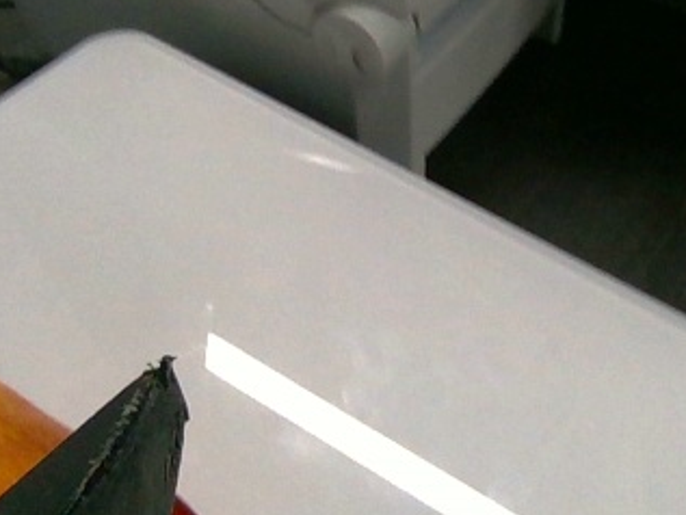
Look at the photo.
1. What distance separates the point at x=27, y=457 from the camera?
18.2 centimeters
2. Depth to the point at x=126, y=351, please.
25.9 centimeters
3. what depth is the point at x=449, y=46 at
32.8 centimeters
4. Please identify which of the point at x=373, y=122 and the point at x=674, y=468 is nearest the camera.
the point at x=674, y=468
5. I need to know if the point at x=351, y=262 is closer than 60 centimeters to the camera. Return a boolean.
true
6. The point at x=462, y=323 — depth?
26.2 centimeters
